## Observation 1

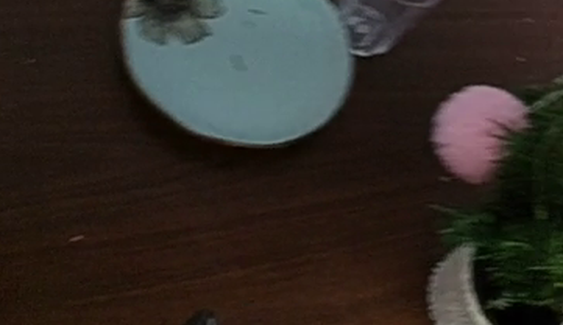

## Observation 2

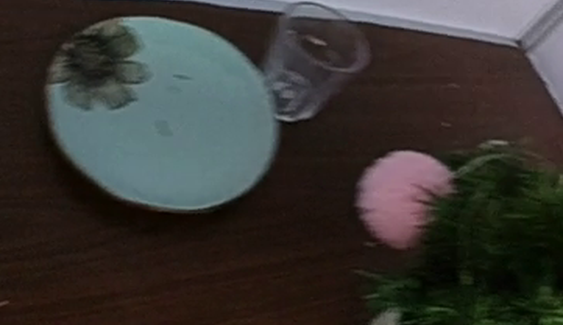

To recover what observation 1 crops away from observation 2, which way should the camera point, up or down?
up
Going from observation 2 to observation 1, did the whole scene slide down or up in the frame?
up
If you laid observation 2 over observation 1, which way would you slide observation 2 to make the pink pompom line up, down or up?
up
